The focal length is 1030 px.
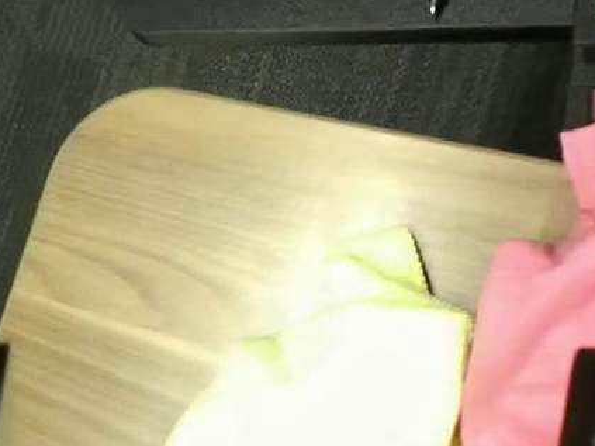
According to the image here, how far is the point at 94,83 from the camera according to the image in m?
1.289

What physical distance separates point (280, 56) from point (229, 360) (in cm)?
87.5

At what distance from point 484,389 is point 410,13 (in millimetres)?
137

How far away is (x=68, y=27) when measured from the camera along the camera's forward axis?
1315 millimetres

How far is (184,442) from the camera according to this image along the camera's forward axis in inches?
16.12

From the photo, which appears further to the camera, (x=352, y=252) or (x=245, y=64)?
(x=245, y=64)

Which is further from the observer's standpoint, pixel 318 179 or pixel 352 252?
pixel 318 179

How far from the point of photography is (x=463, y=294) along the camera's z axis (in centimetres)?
41.0

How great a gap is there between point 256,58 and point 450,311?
0.910m

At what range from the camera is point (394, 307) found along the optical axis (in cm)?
37.2

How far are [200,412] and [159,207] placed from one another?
0.092 metres

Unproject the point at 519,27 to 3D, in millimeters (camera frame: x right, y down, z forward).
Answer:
(75, -68, 384)

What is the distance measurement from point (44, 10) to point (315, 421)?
1084 mm

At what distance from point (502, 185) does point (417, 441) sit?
0.356ft

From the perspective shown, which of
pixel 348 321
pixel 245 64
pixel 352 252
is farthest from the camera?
pixel 245 64

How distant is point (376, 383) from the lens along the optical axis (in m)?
0.366

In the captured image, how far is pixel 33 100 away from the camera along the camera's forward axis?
1.303 meters

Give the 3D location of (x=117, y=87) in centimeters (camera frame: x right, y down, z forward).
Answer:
(-22.6, -17.1, 128.2)

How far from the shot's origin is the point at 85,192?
0.453m

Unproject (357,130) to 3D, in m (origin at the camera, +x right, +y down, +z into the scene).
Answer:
(0.023, -0.038, 0.435)

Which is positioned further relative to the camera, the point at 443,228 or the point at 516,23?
the point at 443,228

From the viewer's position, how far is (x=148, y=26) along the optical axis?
41.7cm

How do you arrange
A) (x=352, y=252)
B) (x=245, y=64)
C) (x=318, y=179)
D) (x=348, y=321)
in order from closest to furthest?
(x=348, y=321)
(x=352, y=252)
(x=318, y=179)
(x=245, y=64)
